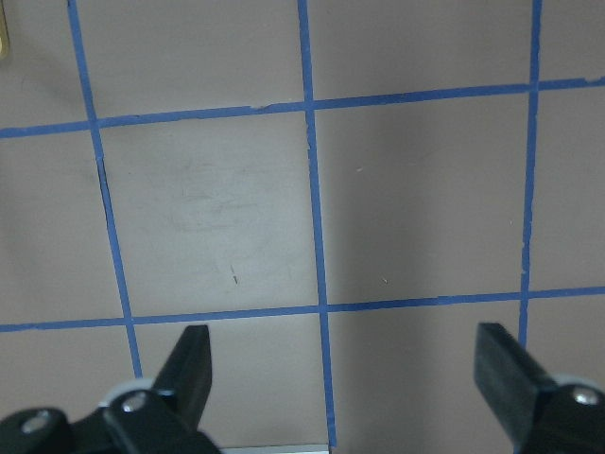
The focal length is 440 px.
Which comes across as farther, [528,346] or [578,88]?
[528,346]

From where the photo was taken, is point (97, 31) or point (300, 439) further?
point (300, 439)

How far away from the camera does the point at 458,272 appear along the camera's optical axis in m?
0.518

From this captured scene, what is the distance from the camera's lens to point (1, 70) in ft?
1.540

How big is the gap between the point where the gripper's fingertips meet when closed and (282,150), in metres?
0.351

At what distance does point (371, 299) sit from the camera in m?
0.527

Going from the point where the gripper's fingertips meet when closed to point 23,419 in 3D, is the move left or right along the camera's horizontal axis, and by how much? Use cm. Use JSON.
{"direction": "left", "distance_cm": 7.2}

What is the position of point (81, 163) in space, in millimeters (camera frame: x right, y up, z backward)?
(-255, 69, -492)

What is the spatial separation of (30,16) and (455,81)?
0.448 metres

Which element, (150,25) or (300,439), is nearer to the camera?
(150,25)

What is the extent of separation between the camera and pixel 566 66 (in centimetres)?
46.2

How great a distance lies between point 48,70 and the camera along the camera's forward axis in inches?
18.45

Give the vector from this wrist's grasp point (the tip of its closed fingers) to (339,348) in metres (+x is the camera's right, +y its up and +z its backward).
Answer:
(0.025, -0.112, -0.384)

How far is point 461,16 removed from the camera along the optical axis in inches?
17.77

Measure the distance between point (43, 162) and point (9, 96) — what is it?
0.076 metres

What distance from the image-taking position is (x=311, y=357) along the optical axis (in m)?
0.546

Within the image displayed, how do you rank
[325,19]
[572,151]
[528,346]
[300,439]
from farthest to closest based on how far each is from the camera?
[300,439], [528,346], [572,151], [325,19]

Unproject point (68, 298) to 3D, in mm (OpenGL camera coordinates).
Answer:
(-291, -88, -532)

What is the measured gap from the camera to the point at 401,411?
1.848ft

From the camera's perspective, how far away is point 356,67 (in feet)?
1.523

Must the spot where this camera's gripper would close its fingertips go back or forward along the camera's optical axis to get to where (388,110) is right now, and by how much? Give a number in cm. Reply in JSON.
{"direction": "forward", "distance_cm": 31.5}

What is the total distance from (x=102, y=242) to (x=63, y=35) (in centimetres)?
22.6

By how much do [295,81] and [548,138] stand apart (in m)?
0.281

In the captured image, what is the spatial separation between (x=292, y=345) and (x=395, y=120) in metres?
0.292

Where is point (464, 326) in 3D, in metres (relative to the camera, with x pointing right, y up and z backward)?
(0.187, -0.122, -0.534)

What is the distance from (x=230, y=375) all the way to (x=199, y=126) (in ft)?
1.004

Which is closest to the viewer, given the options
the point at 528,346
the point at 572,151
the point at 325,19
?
the point at 325,19
